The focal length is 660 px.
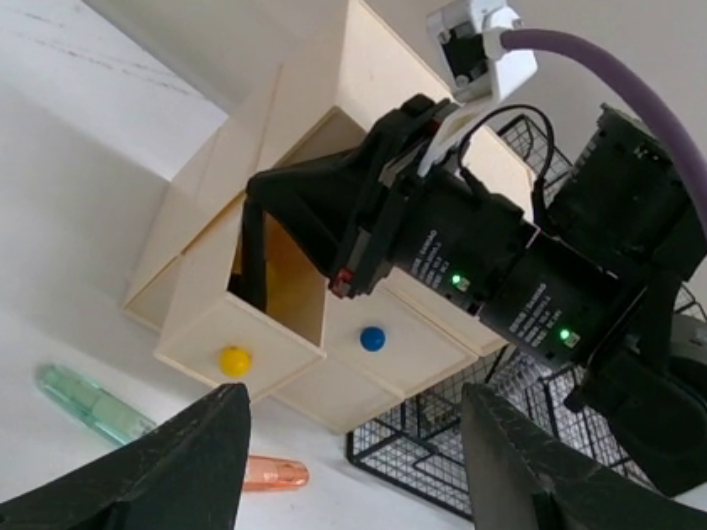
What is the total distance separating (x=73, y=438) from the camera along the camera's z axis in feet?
1.36

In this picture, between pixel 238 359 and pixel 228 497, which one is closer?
pixel 228 497

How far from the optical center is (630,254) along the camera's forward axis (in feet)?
0.95

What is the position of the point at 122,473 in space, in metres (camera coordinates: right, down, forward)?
(-0.033, 0.029, 0.091)

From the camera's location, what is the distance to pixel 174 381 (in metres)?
0.50

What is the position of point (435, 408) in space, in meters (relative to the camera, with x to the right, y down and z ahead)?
(0.089, 0.155, 0.703)

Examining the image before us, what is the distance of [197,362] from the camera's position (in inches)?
15.59

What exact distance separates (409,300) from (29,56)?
0.39m

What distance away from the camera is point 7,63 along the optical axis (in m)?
0.56

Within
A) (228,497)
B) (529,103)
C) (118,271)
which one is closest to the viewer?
(228,497)

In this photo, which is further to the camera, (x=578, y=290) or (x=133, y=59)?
(x=133, y=59)

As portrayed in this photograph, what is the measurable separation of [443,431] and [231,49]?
1.543 ft

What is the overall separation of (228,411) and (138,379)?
0.37 meters

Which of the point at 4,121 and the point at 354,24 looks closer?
the point at 354,24

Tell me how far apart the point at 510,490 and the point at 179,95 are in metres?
0.68

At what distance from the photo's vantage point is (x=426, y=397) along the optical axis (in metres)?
0.70

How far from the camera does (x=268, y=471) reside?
494 mm

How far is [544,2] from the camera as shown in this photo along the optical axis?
690mm

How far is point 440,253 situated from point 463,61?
88 mm

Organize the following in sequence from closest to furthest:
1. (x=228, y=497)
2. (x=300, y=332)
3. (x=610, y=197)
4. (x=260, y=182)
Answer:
(x=228, y=497) → (x=610, y=197) → (x=260, y=182) → (x=300, y=332)

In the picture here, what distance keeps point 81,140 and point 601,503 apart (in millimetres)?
573

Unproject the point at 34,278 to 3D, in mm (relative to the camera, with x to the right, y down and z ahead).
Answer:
(-221, 10, 462)

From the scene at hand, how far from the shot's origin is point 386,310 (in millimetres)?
485
